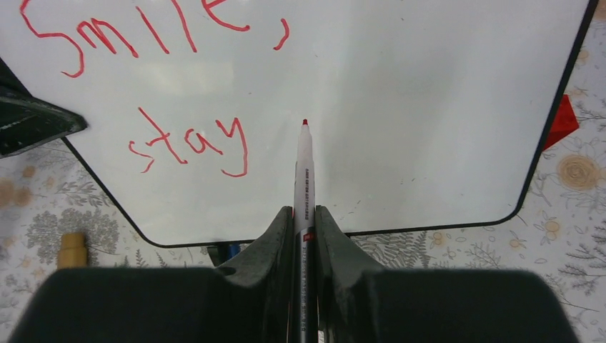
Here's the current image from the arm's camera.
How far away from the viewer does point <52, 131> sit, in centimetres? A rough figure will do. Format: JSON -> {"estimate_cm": 27}
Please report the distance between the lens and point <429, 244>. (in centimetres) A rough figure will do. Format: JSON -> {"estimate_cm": 34}
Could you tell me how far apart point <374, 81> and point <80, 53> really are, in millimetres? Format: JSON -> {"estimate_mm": 222}
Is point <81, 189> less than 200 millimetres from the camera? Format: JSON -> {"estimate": false}
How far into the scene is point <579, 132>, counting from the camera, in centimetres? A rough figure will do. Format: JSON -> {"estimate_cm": 34}
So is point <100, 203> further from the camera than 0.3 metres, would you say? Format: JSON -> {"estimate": true}
